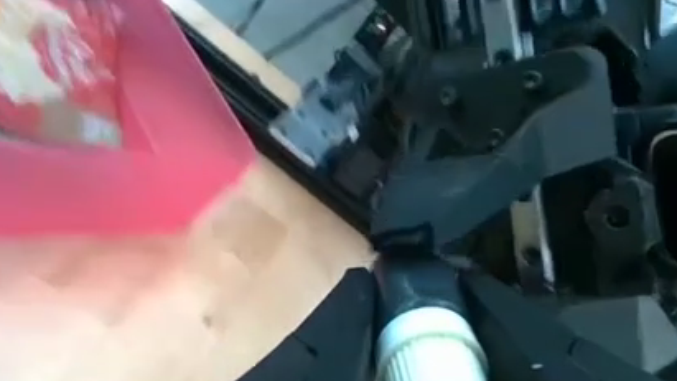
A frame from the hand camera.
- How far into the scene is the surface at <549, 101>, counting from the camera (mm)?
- The depth is 140 millimetres.
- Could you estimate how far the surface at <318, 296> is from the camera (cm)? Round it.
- The surface at <318, 296> sits about 38 centimetres away.
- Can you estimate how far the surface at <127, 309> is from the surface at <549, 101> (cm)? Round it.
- Looks like 23 centimetres.
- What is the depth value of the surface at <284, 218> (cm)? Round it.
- The depth is 42 centimetres.
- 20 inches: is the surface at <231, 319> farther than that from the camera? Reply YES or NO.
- NO
